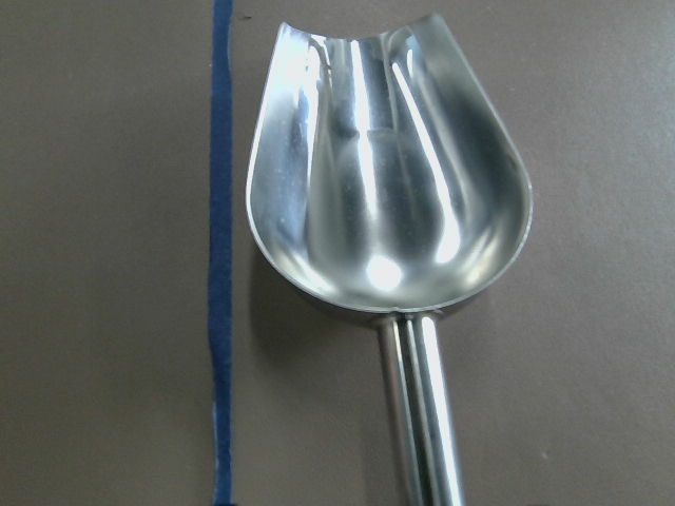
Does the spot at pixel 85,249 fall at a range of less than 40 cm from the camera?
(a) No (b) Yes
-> b
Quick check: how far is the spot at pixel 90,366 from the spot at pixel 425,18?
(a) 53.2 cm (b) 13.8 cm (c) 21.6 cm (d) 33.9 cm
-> c
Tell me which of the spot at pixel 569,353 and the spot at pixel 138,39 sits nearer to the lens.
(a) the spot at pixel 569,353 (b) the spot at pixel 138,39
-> a
